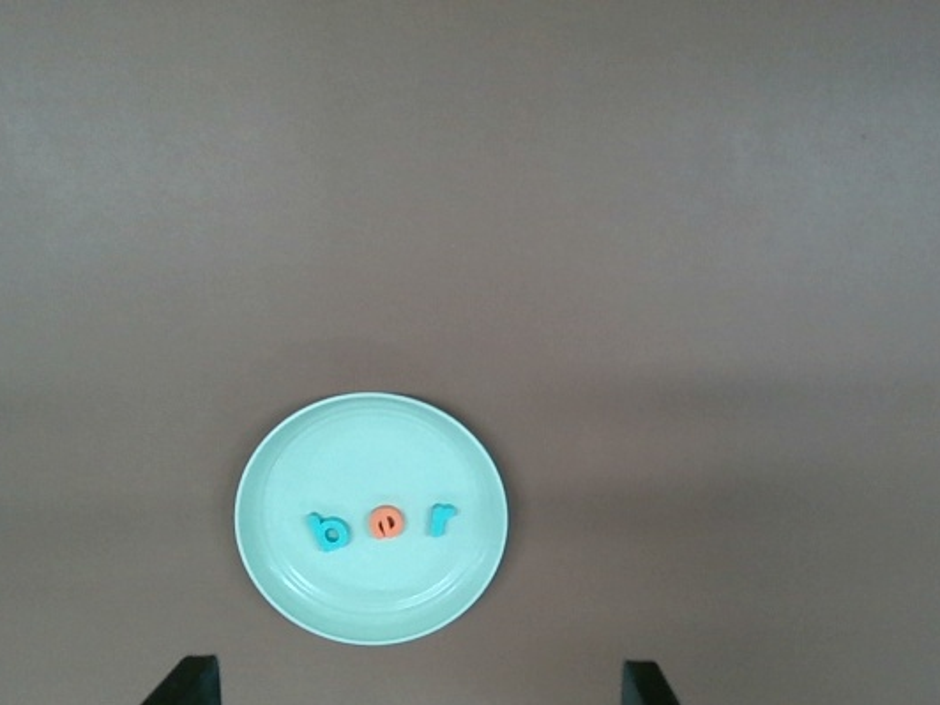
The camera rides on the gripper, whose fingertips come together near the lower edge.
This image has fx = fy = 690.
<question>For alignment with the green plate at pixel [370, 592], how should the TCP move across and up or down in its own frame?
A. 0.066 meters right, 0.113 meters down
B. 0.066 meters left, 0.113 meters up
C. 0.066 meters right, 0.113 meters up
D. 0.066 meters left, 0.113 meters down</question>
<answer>D. 0.066 meters left, 0.113 meters down</answer>
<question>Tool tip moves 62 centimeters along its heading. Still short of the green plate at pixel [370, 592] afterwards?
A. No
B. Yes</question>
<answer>A. No</answer>
